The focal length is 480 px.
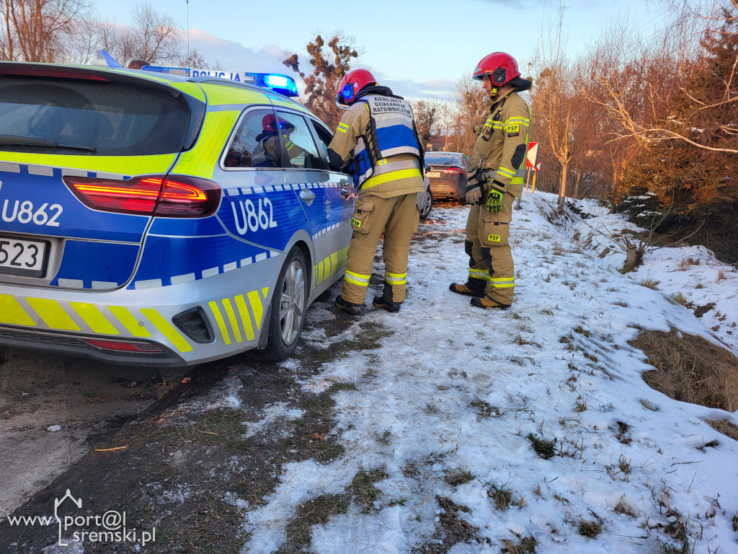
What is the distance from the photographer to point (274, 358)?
3.17 m

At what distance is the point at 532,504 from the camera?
6.78ft

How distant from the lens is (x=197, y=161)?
225 cm

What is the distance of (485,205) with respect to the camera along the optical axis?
4746 mm

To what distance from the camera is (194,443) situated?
7.50 feet

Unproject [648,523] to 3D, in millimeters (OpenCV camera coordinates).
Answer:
(1169, 1028, 1990)

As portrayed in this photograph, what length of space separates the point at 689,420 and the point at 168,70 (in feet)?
15.7

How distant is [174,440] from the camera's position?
7.52ft

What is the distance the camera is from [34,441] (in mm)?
2160

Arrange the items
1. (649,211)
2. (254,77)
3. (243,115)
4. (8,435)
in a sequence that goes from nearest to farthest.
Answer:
1. (8,435)
2. (243,115)
3. (254,77)
4. (649,211)

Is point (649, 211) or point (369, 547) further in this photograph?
point (649, 211)

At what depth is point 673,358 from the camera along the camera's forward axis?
13.5 ft

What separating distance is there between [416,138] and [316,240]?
1.46 metres

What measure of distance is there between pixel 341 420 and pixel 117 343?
121 cm

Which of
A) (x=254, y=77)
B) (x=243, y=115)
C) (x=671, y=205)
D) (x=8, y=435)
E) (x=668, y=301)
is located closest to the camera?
(x=8, y=435)

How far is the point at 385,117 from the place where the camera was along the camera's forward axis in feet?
13.1

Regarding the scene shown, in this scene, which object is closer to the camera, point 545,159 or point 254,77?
point 254,77

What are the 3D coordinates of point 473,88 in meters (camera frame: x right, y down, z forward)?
(8.39, -15.09, 38.16)

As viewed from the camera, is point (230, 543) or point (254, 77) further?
point (254, 77)

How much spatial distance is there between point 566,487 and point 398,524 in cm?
84

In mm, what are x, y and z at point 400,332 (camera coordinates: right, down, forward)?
(268, 472, 4078)

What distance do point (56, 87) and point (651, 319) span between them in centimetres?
531

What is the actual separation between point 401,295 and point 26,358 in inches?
116
